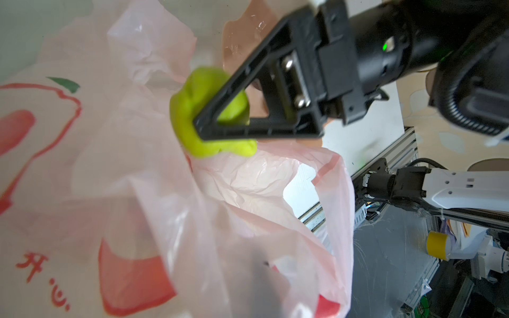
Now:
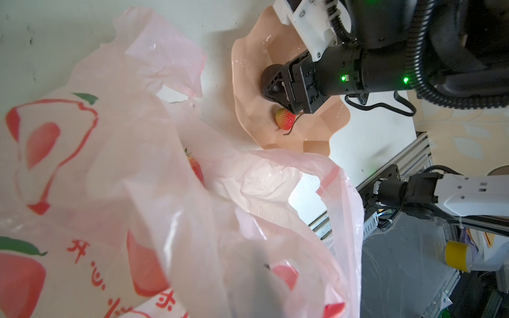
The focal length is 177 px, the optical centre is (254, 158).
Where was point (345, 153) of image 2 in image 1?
[337, 146]
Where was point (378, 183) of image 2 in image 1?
[368, 176]
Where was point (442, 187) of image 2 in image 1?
[430, 181]
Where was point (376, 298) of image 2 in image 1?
[363, 287]
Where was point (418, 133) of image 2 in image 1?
[406, 127]
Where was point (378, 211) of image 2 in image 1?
[367, 204]
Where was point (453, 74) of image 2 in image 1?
moved
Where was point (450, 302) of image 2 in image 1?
[429, 289]
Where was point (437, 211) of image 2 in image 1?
[423, 204]
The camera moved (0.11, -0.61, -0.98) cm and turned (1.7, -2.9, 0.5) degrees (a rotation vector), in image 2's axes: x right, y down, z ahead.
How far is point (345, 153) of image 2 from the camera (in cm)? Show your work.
Match in image 1: (337, 146)
Lens distortion: small
Corrected for the turn = (337, 146) rotated by (-1.7, 2.9, -0.5) degrees = (348, 150)
Shift in x = 348 - 345 = 3 px, too small to triangulate
Estimated depth ≈ 44.2 cm
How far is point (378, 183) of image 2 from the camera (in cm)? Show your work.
Match in image 1: (368, 176)
Lens distortion: small
Corrected for the turn = (368, 176) rotated by (-1.7, 2.9, -0.5) degrees = (382, 181)
Shift in x = 382 - 378 = 4 px, too small to triangulate
Estimated depth ≈ 46.5 cm
